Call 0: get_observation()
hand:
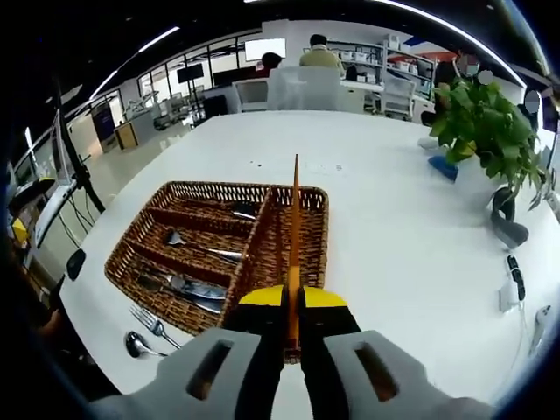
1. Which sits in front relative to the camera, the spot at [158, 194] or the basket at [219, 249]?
The basket at [219, 249].
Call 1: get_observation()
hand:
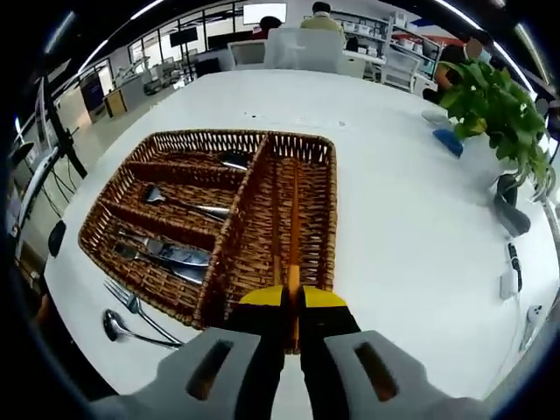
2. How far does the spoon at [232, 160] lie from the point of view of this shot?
0.270 m.
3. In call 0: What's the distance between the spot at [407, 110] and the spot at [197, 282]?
2.859 m.
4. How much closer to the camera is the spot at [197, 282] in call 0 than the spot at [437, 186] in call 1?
0.073 m.
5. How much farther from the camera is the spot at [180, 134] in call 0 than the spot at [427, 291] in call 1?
3.190 m.
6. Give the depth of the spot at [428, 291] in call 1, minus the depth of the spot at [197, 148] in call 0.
-0.435 m.
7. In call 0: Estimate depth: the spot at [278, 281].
0.231 m.
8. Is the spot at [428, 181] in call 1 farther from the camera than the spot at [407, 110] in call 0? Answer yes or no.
No.
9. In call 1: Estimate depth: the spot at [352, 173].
0.294 m.
